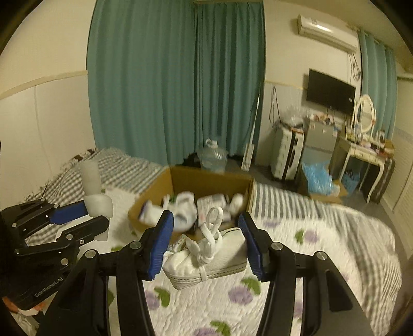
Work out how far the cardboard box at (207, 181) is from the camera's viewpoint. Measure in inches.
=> About 13.3 in
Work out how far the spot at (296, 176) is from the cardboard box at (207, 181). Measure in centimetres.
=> About 161.6 cm
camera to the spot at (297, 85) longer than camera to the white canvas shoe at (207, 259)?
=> Yes
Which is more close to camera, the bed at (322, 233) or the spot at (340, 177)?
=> The bed at (322, 233)
